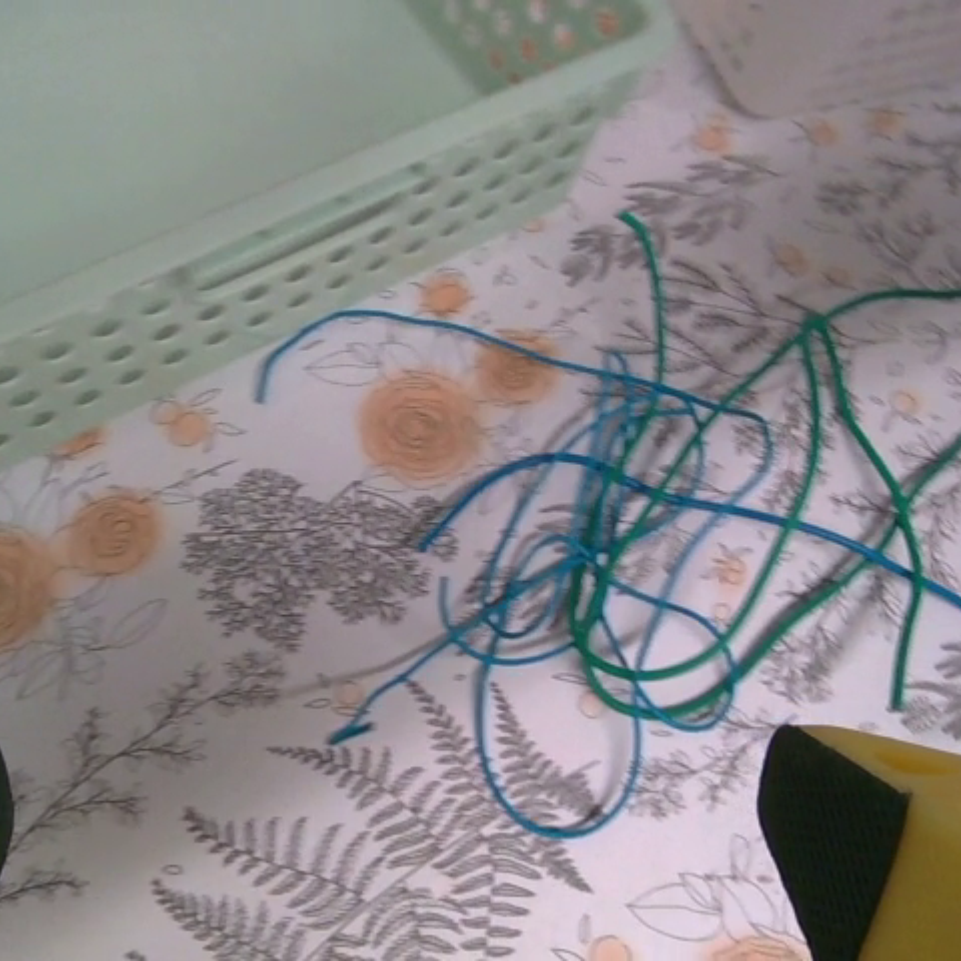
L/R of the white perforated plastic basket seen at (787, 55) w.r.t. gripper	right
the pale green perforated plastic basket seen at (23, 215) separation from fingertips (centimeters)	27
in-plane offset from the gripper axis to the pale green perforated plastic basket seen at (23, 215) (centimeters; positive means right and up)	[-13, 4]
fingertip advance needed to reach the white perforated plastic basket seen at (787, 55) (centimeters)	25
